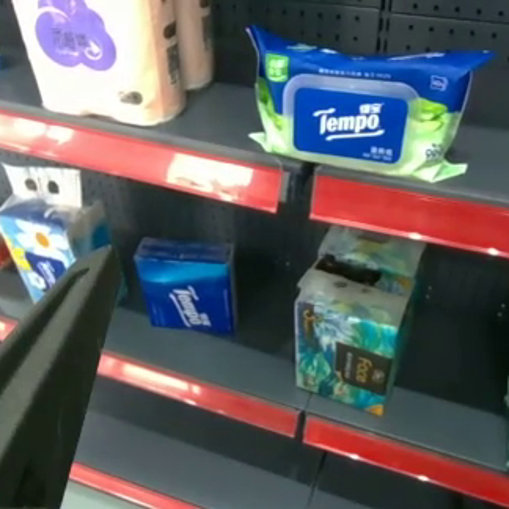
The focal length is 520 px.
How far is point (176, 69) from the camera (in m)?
0.523
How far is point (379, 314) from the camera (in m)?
0.616
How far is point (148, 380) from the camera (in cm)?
83.3
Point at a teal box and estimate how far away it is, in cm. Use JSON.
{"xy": [349, 314], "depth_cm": 62.4}
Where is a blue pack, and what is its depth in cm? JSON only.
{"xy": [184, 269], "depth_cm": 78.1}
